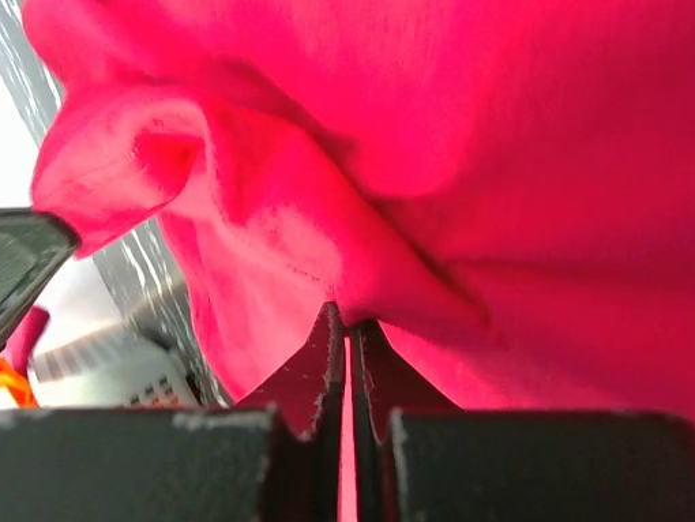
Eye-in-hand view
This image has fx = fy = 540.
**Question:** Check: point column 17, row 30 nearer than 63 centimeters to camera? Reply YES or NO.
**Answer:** YES.

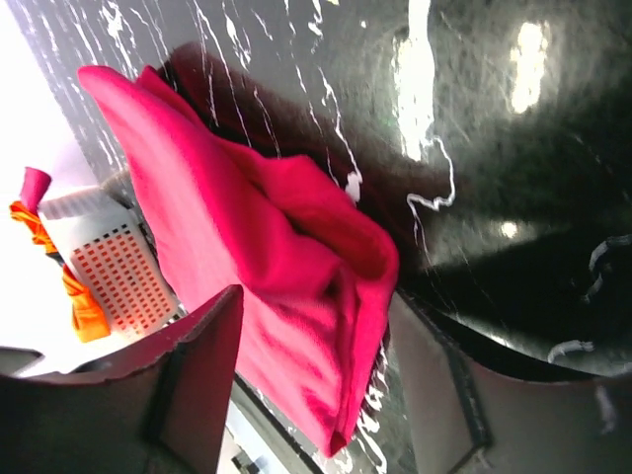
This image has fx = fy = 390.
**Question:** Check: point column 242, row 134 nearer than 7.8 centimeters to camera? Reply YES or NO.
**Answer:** NO.

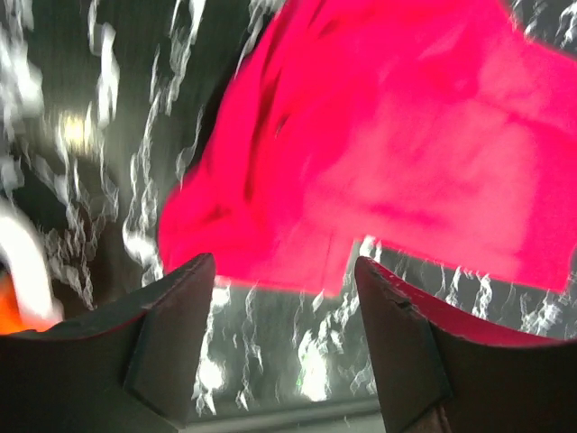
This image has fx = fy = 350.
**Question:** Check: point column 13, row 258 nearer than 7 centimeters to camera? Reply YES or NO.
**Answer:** NO.

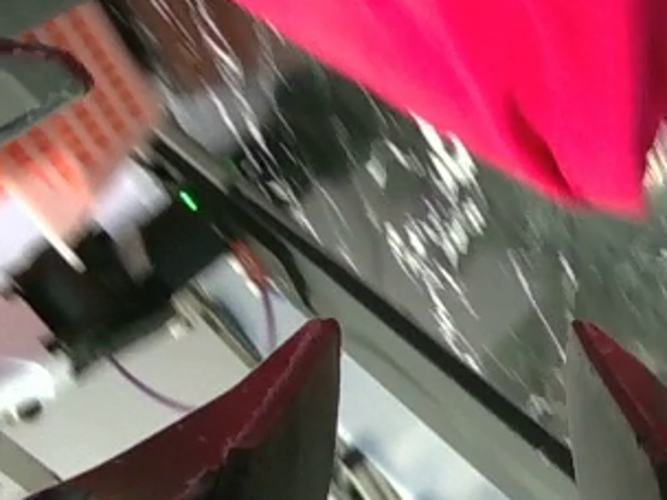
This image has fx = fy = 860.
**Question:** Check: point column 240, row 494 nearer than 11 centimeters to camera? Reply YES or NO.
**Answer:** YES.

